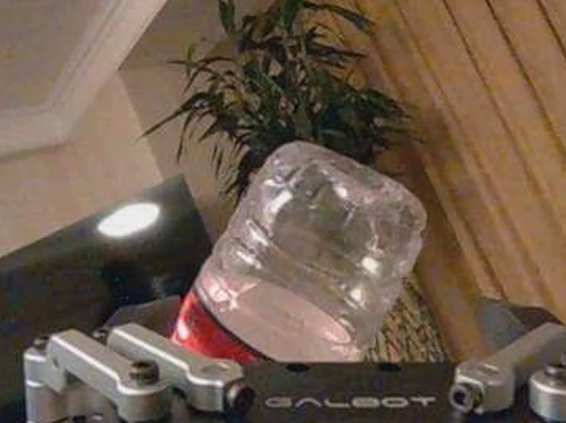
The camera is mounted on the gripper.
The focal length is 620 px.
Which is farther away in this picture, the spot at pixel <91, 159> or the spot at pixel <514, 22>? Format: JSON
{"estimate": "spot at pixel <91, 159>"}
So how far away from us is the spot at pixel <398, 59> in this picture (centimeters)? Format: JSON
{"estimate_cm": 267}
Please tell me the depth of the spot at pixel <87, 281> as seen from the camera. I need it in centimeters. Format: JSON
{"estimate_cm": 250}
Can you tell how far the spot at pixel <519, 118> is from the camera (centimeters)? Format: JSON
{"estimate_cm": 234}
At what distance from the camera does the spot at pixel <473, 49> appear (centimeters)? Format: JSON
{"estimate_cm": 239}
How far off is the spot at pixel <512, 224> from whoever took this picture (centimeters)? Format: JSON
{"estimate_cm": 248}
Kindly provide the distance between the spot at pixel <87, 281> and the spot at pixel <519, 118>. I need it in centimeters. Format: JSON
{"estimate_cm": 180}
